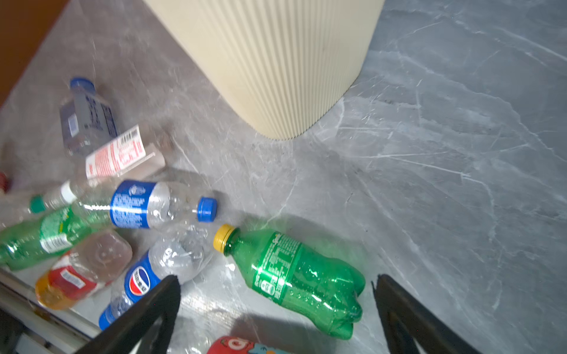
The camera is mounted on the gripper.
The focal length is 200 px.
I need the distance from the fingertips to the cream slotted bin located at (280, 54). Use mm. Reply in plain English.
Roughly 141mm.
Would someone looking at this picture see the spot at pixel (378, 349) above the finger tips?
No.
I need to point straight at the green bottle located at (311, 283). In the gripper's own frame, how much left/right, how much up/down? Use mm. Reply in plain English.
Shift 34mm to the right and 80mm down.
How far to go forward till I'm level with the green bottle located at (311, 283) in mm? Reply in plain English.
That'd be 58mm.
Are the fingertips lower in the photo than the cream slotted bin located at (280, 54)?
Yes.
